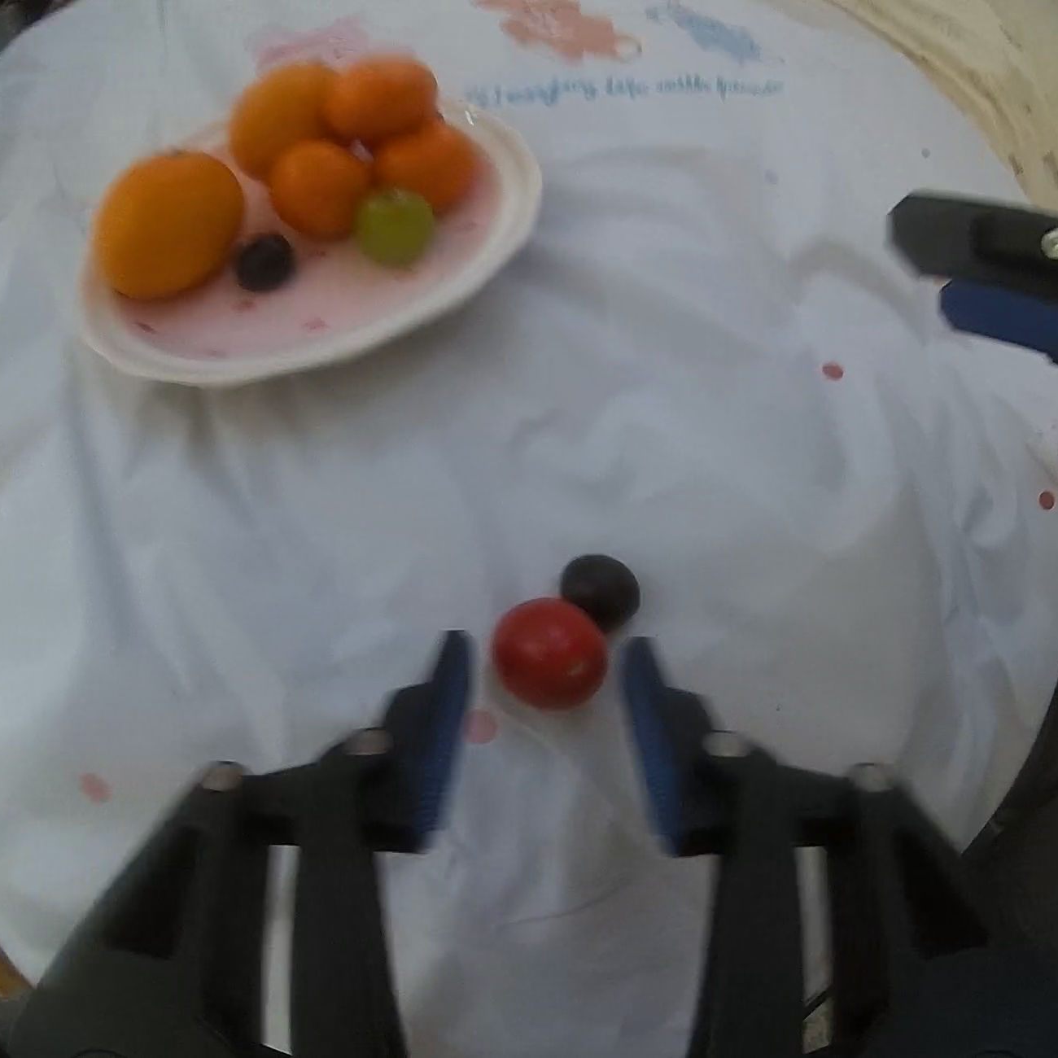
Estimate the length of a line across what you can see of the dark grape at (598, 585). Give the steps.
True span ≈ 2.5 cm
Endpoints: (570, 561), (634, 616)
Span in the image = √((634 − 570)² + (616 − 561)²) = 84 px
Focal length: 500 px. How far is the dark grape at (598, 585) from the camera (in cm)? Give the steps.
Distance from the camera = focal length × true span / span in the image = 500 × 2.5 / 84 = 14.9 cm
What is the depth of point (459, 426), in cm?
15.6
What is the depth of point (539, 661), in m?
0.12
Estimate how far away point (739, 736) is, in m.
0.08
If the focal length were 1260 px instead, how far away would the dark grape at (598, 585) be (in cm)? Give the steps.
Distance from the camera = focal length × true span / span in the image = 1260 × 2.5 / 84 = 37.5 cm
